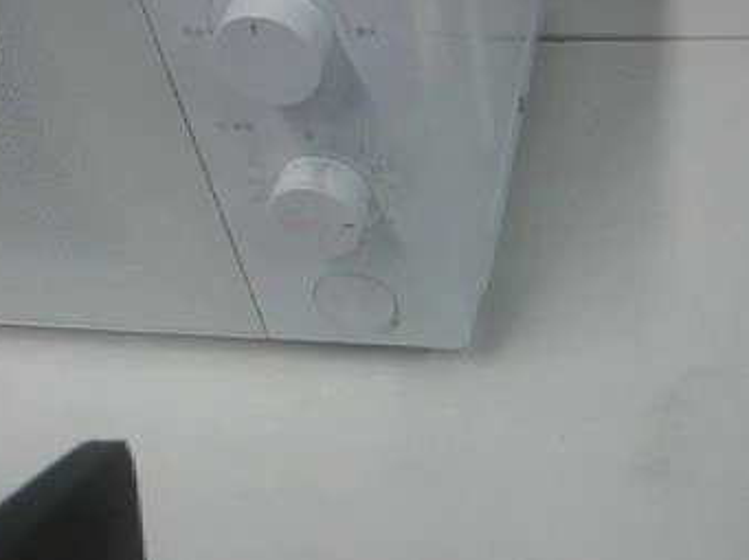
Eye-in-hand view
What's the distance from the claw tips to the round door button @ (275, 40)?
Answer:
roughly 25.0 centimeters
